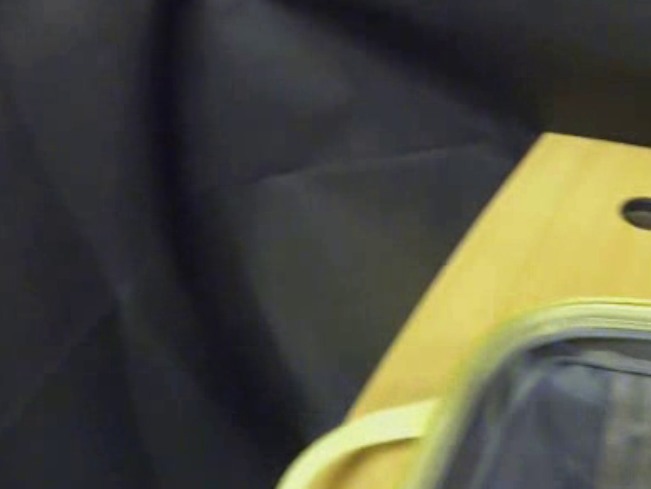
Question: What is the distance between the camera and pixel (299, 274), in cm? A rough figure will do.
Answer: 79

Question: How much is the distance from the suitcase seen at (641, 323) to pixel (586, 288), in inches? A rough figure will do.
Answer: 5

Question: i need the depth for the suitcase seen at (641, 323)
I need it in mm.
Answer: 246

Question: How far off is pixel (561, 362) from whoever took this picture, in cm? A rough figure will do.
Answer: 26

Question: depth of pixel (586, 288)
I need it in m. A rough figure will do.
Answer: 0.38

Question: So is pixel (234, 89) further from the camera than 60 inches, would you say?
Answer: No

